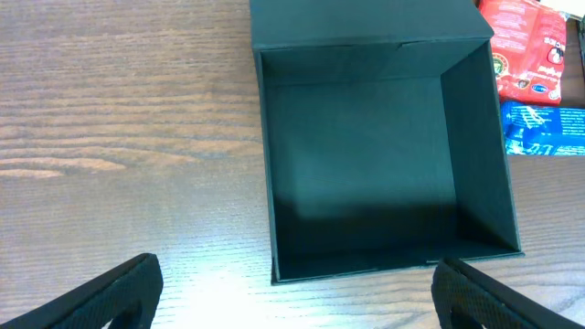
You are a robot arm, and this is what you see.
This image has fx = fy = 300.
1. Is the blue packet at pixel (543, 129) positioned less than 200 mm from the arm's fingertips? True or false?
False.
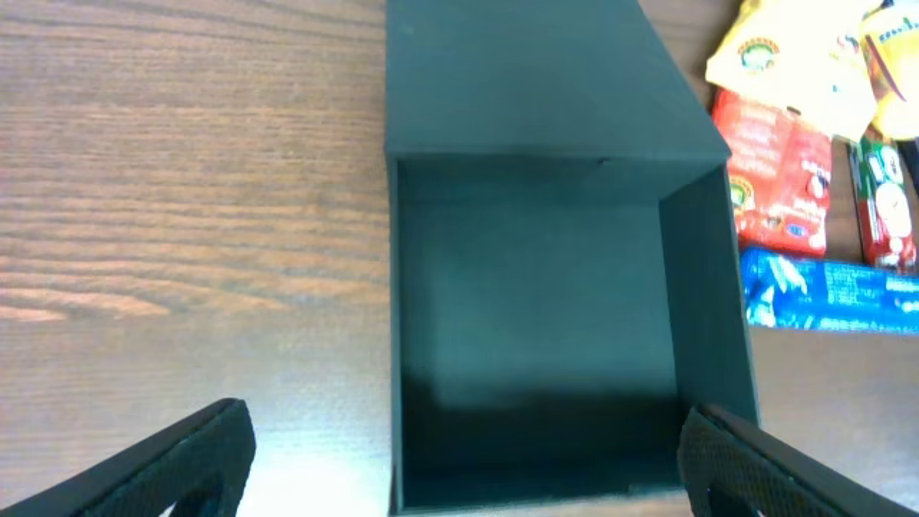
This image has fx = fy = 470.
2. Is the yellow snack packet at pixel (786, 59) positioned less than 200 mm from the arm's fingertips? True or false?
False.
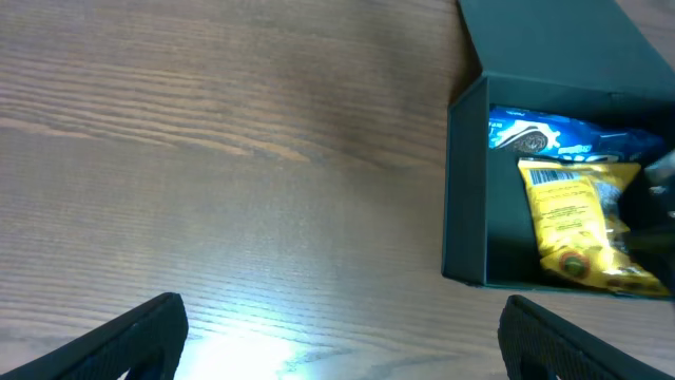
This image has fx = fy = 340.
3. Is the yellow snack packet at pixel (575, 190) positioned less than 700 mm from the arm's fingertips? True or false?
True.
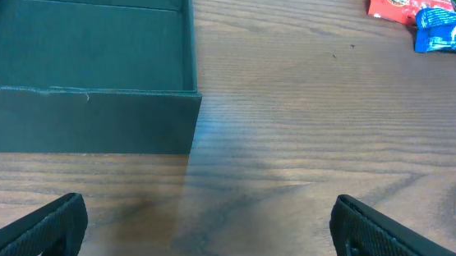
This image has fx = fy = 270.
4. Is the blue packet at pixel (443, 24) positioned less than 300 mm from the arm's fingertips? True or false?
False.
